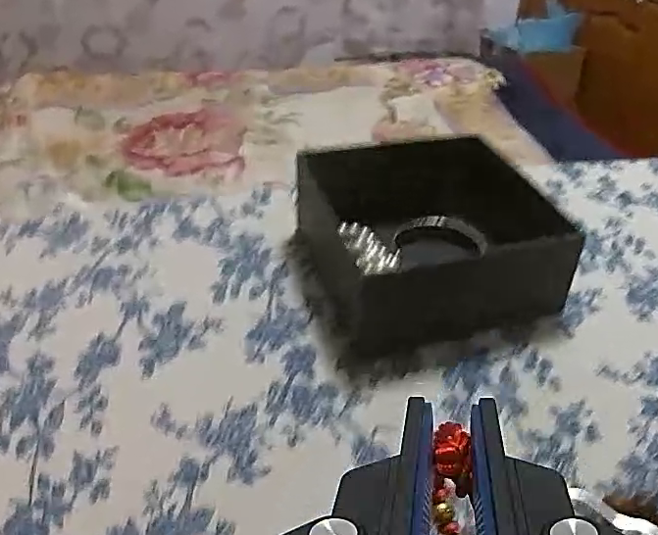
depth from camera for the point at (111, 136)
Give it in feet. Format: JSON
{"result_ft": 3.8}

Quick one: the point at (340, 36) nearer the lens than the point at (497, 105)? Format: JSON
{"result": false}

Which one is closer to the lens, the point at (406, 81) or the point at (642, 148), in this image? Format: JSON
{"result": "point at (406, 81)"}

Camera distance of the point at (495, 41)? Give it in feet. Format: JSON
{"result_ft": 6.4}

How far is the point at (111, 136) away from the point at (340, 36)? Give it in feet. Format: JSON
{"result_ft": 4.0}

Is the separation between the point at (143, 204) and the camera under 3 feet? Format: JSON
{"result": true}

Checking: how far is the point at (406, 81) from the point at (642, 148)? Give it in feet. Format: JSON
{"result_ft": 2.7}

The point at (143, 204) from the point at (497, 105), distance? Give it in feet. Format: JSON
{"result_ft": 3.5}

